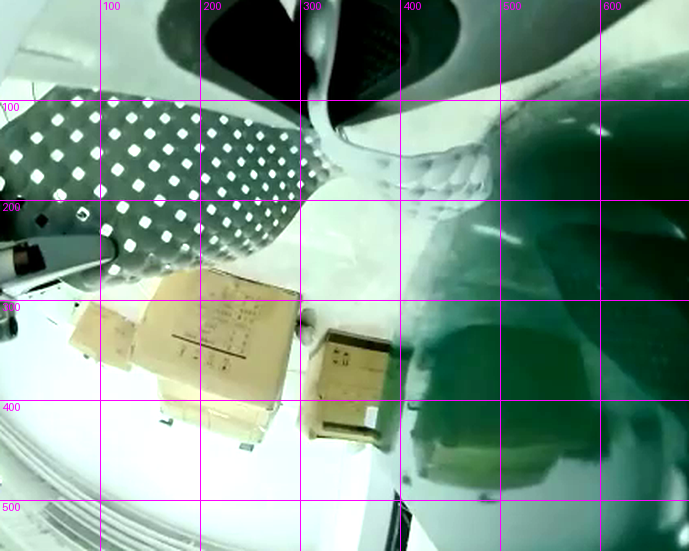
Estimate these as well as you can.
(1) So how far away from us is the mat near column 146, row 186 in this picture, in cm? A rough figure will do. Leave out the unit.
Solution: 17
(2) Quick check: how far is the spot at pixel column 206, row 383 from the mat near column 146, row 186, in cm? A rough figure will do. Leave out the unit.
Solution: 74
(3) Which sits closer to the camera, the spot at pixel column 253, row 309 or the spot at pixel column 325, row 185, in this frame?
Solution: spot at pixel column 325, row 185
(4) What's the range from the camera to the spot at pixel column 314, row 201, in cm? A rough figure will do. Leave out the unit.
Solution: 55
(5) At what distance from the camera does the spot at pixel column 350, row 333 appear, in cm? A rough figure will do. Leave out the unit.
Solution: 130
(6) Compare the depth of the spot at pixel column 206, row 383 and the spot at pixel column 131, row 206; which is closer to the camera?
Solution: spot at pixel column 131, row 206
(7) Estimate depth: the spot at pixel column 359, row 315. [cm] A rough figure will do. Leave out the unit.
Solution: 109
